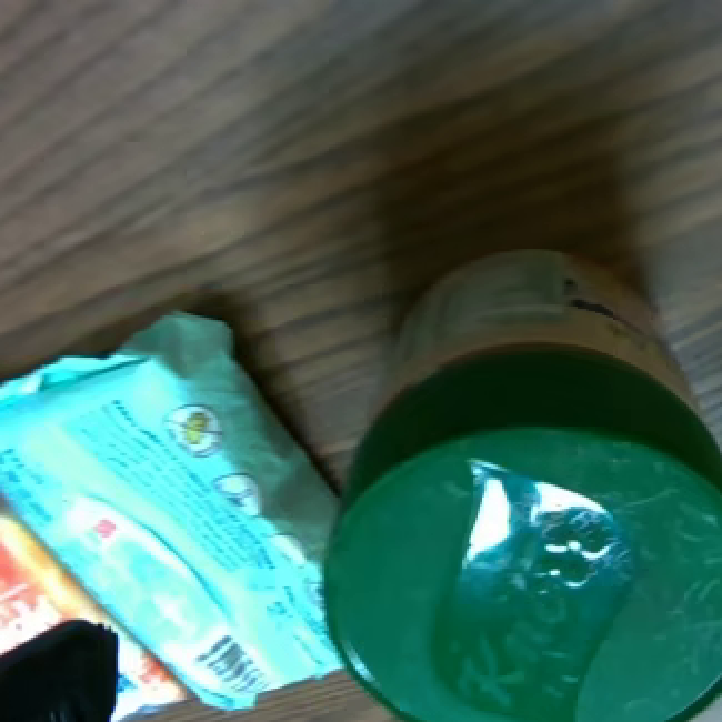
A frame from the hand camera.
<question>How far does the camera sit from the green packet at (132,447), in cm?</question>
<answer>~16.2 centimetres</answer>
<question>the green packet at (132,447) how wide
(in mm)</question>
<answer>~67 millimetres</answer>
